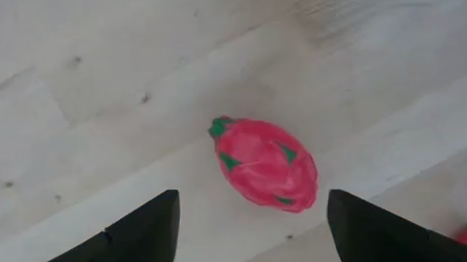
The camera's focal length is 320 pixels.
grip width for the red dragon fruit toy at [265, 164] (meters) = 0.06
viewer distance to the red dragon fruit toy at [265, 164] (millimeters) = 180
